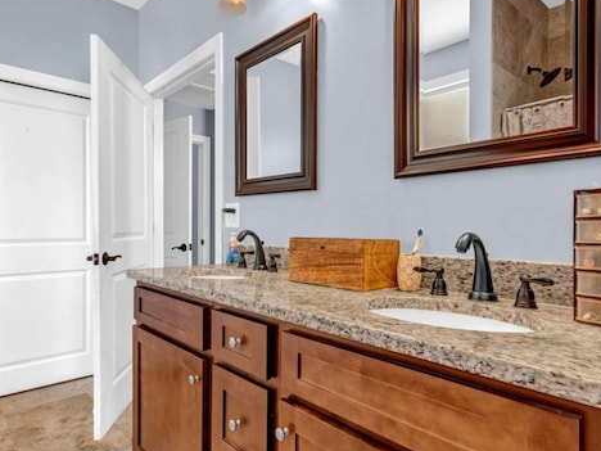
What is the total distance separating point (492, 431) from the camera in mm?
568

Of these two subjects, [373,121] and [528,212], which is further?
[373,121]

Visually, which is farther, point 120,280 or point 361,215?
point 120,280

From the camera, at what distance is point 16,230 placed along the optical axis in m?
2.36

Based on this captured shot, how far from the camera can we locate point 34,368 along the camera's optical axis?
2417 millimetres

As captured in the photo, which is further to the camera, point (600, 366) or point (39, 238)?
point (39, 238)

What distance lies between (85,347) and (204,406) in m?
2.00

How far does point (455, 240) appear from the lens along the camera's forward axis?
1193mm

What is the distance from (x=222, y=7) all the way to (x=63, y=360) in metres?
2.42

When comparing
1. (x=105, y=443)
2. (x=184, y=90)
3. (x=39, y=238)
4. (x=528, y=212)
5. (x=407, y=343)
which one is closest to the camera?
(x=407, y=343)

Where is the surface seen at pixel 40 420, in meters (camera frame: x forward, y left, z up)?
(2.02, 1.43, -1.07)

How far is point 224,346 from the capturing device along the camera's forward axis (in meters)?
1.08

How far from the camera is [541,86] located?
1.05 metres

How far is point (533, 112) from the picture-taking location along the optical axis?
1.06m

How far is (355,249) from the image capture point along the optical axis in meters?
1.15

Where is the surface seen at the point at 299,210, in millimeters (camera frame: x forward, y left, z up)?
(1679, 8, 65)

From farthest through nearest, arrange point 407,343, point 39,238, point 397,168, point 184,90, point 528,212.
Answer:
point 184,90 → point 39,238 → point 397,168 → point 528,212 → point 407,343

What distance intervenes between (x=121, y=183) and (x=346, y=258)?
1555mm

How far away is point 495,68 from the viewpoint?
3.73 feet

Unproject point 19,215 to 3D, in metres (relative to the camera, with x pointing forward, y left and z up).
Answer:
(2.38, 1.80, 0.07)

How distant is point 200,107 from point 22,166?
6.87 feet

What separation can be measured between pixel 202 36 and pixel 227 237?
1171 millimetres

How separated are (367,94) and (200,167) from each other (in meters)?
3.10
